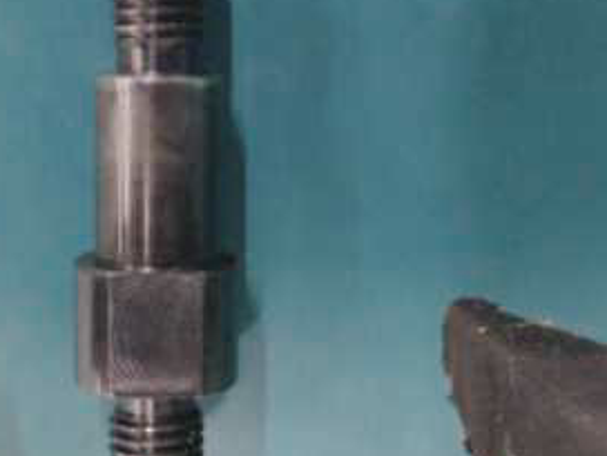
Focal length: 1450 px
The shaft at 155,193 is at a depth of sixteen centimetres.
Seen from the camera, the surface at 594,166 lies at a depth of seventeen centimetres.
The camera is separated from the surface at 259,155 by seventeen centimetres.
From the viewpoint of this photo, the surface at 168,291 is sixteen centimetres away.
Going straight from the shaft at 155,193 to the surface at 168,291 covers one centimetre.
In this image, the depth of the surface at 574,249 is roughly eighteen centimetres.
